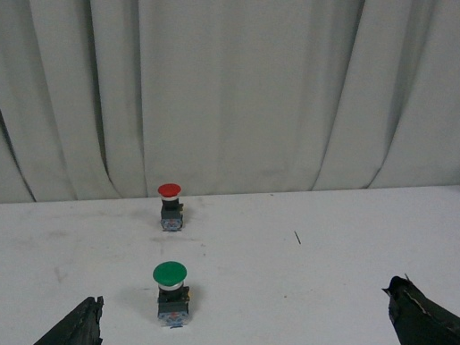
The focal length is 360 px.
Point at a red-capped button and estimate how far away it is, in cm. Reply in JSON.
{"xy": [169, 189], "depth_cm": 57.8}
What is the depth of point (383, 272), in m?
0.504
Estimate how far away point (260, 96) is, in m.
0.589
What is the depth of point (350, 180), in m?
0.703
